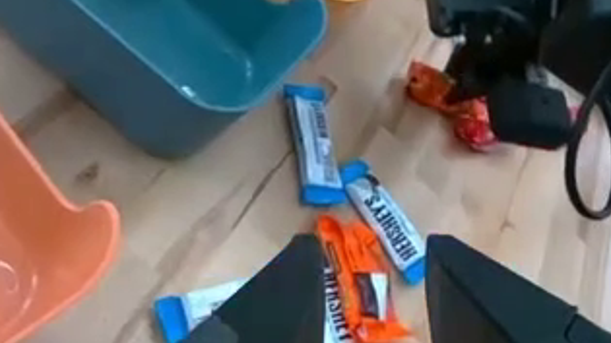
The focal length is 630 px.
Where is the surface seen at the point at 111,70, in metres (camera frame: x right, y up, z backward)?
(-0.102, 0.053, -0.330)

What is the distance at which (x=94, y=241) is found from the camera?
10.57 inches

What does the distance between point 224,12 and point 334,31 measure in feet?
0.390

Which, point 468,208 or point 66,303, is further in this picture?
point 468,208

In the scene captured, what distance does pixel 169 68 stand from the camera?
41.4 centimetres

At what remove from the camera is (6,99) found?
13.80 inches

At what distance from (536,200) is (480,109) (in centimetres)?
10.0

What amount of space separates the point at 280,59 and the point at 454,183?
0.186 metres

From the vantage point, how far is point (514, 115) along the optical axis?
41.7 centimetres

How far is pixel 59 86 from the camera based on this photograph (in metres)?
0.371

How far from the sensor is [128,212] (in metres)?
0.356

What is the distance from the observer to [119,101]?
34.7cm

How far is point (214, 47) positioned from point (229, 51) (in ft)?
0.038

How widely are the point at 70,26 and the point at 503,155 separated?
0.391 m

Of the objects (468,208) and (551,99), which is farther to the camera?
(468,208)

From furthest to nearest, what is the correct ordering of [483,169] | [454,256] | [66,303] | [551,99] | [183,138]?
[483,169] → [551,99] → [183,138] → [66,303] → [454,256]

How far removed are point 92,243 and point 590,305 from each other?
0.426 meters

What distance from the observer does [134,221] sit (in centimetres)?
35.5

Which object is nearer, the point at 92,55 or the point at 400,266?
the point at 92,55

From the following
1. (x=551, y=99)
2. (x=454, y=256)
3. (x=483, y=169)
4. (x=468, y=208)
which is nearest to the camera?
(x=454, y=256)

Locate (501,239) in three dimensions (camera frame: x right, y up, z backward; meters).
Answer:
(0.159, -0.055, -0.507)

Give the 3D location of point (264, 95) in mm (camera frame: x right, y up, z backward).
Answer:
(-22, 41, -338)

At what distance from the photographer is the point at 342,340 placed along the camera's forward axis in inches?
14.78
